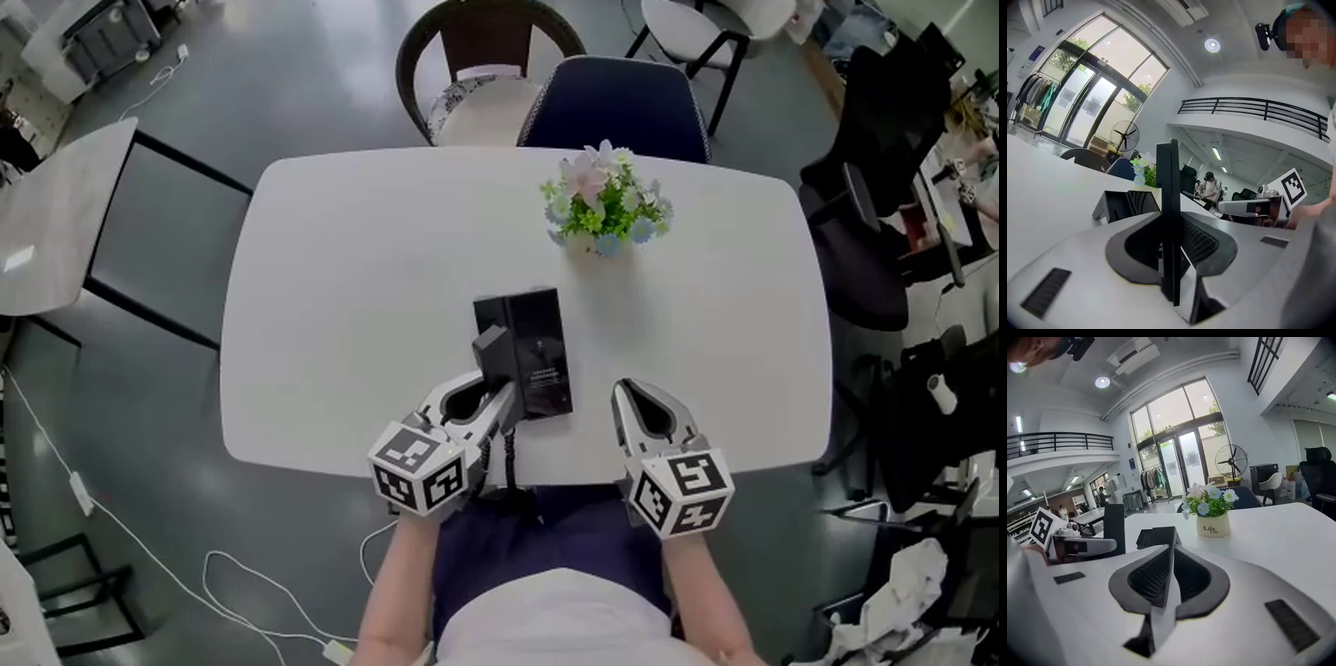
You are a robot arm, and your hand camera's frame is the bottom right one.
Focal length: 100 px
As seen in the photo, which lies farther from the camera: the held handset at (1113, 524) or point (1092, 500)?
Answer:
The farther one is point (1092, 500).
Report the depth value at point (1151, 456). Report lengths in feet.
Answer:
That's 12.0 ft.
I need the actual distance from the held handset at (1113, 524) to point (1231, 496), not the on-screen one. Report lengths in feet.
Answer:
The distance is about 1.0 ft.
